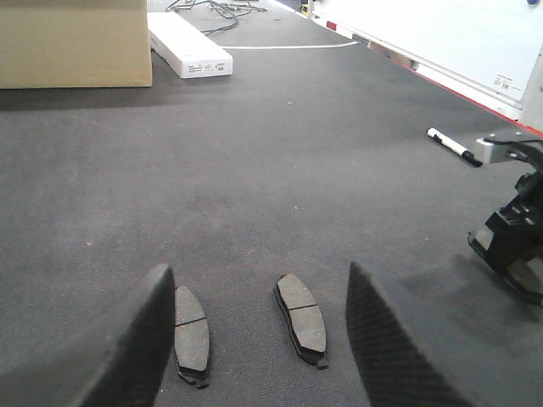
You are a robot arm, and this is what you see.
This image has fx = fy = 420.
What's the depth to the spot at 232,220?
A: 1.129 metres
B: 0.564 metres
C: 2.260 metres
D: 4.522 metres
Answer: B
Which of these two is further from the camera: the spot at 176,142, the spot at 199,74?
A: the spot at 176,142
B: the spot at 199,74
Answer: B
Ranking the spot at 372,153 and the spot at 424,75 by distance from the camera, which comes out farther?
A: the spot at 372,153
B: the spot at 424,75
Answer: B
Out of the spot at 490,29 and the spot at 341,287, which is closer in?
A: the spot at 341,287
B: the spot at 490,29
Answer: A
how far away is the spot at 199,74 from the spot at 176,142
A: 0.363 metres
B: 0.593 metres
Answer: A
